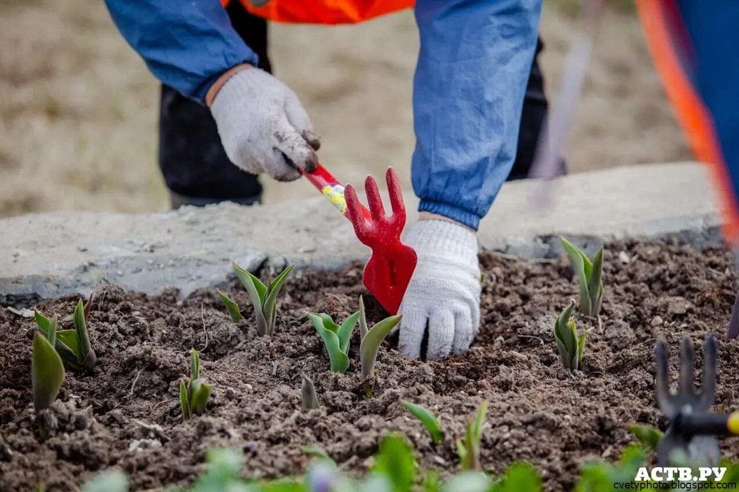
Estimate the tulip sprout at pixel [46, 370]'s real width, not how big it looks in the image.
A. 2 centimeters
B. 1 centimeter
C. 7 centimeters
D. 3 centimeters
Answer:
D.
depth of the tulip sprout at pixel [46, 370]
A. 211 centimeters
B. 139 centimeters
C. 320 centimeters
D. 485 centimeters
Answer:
B.
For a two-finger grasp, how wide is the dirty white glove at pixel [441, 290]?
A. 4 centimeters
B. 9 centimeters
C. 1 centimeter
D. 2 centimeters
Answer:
B.
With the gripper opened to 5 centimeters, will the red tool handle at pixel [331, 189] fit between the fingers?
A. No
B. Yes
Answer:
B.
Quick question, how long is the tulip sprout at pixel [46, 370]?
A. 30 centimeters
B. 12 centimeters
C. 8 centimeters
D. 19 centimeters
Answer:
B.
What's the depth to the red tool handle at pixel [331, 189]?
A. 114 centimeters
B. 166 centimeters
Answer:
B.
